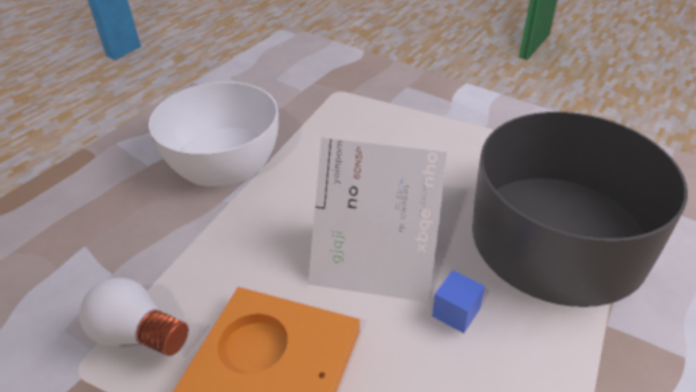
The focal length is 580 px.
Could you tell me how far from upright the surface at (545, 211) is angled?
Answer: 90 deg
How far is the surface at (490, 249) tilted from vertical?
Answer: 3 deg
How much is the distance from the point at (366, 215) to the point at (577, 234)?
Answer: 0.195 m
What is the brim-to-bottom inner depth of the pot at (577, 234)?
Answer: 0.076 m
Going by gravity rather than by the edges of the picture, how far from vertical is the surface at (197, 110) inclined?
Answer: 15 deg
